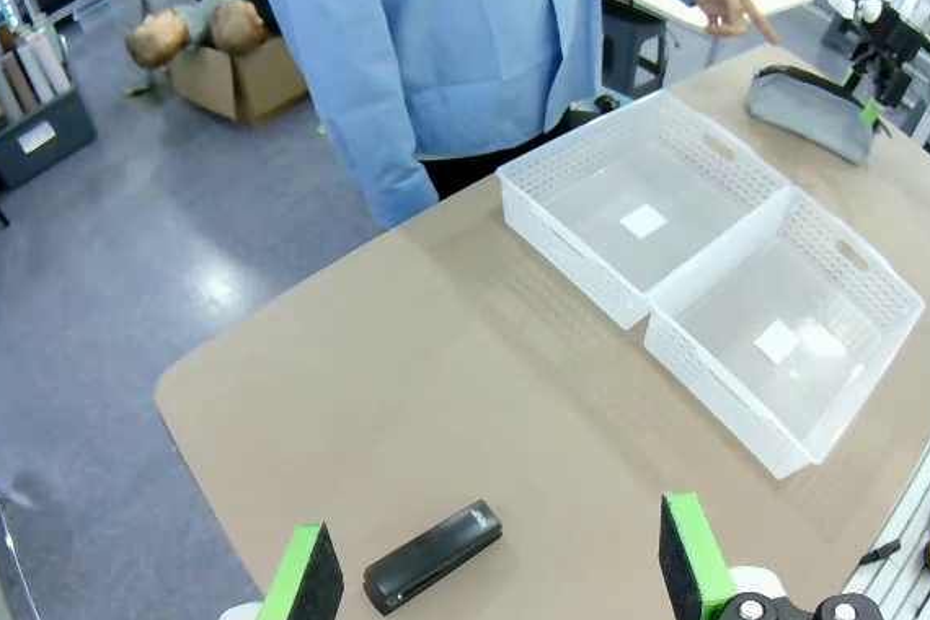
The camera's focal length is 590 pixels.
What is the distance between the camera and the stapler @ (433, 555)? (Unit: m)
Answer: 0.434 meters
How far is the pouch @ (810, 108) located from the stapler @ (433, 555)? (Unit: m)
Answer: 0.829 meters
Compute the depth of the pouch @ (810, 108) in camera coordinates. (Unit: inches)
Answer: 28.9 inches
